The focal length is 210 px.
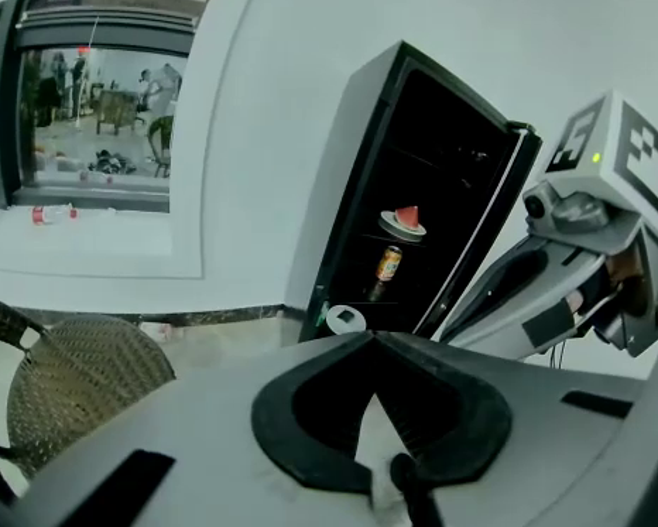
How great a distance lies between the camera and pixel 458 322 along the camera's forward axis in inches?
5.05

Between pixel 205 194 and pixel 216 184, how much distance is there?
0.147 ft

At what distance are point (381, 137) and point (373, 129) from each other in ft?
0.068

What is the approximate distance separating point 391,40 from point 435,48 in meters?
0.212

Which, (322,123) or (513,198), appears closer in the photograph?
(513,198)

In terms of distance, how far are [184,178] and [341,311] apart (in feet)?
2.167

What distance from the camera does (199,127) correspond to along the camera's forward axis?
1.505 ft

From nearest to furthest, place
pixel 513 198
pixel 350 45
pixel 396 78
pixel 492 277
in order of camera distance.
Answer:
pixel 492 277
pixel 396 78
pixel 513 198
pixel 350 45

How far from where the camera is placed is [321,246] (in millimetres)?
464

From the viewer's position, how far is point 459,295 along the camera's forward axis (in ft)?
1.734

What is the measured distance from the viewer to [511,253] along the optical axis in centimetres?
13.5

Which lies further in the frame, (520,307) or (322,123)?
(322,123)

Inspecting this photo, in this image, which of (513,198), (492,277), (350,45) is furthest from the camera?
(350,45)

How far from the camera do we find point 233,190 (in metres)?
0.609

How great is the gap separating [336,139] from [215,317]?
2.716ft

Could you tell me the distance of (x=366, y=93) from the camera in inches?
12.87

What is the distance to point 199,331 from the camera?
851mm

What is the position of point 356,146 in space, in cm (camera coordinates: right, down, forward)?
(4.3, -20.5, 33.7)

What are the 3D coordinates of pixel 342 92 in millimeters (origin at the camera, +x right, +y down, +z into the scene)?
(23, -517, 529)

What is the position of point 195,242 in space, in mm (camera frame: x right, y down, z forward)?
(-428, -57, 648)

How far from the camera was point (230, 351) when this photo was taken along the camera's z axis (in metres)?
0.831

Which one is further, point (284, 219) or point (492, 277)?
point (284, 219)

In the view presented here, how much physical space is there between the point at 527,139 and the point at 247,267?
3.079 ft
